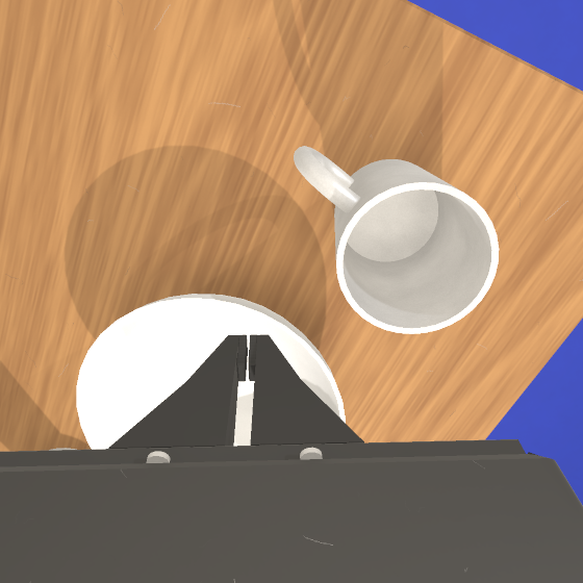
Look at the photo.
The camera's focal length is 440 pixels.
the depth at point (582, 359)? No need to be exact. Reply in plain English.
Answer: Somewhere near 1163 millimetres.
Give the depth of point (431, 216) relative to the camera. No need to be exact. Reply in plain English.
Answer: The camera is 284 millimetres from point (431, 216).
Measure the straight-line distance from the mug at (405, 243) to point (73, 182). No need to be exact. Reply in plain English.
Answer: Estimated: 229 millimetres.
Would you say point (314, 562) or point (379, 41) is farther from the camera? Reply in plain English.
Answer: I think point (379, 41).
The mug at (405, 243) — depth? No need to be exact. Reply in plain English.
Answer: 292 millimetres or so.
